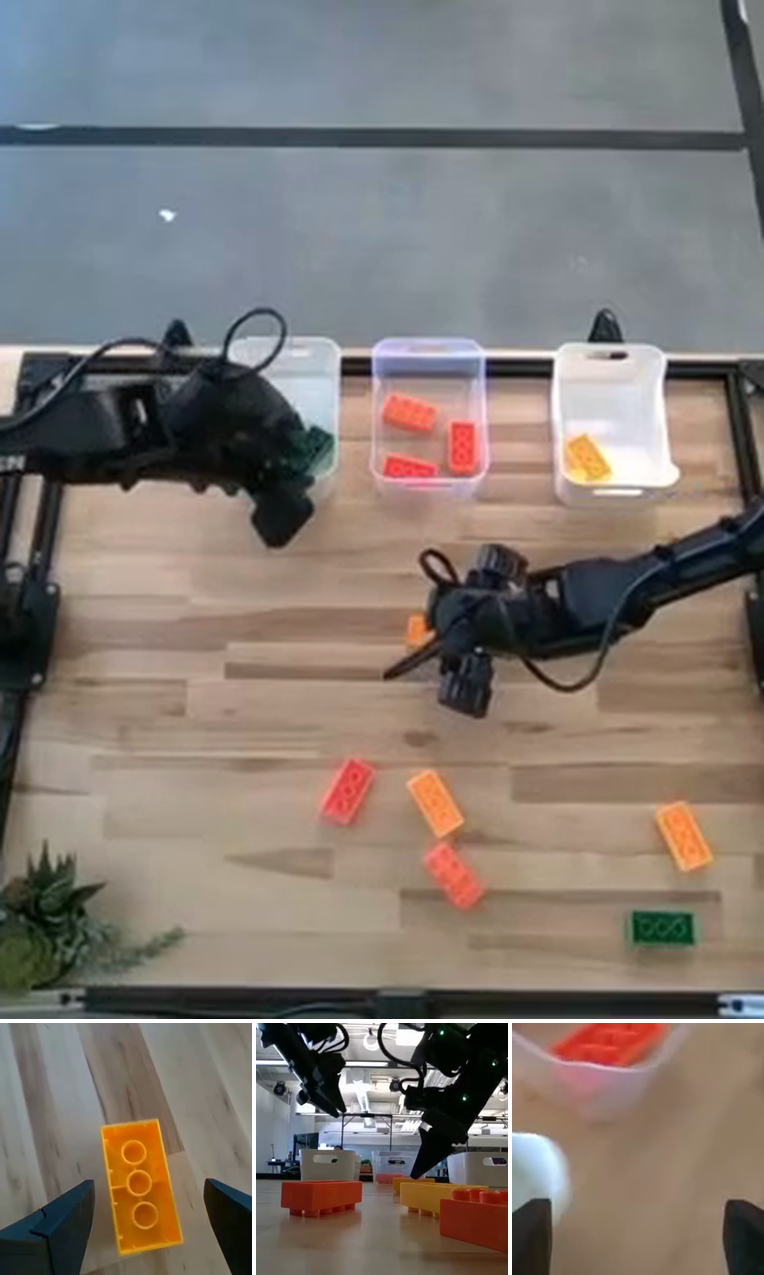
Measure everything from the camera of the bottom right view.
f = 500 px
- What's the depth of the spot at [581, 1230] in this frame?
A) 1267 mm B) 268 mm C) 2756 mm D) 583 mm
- B
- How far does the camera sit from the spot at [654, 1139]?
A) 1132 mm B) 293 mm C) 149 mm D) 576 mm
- B
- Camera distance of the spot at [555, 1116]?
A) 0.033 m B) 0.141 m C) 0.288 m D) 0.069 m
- C
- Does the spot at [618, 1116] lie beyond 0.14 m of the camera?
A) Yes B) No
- A
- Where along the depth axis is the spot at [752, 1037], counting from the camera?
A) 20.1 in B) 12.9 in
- B
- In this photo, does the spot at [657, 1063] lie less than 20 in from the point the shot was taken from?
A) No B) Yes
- B
